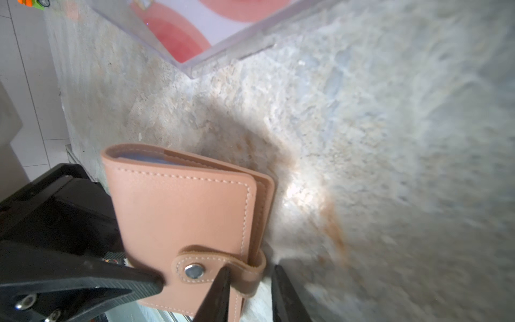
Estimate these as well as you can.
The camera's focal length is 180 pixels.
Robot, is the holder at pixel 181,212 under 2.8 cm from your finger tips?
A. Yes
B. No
B.
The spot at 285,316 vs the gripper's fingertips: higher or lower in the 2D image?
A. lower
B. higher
A.
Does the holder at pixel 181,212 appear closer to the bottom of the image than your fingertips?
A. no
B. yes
A.
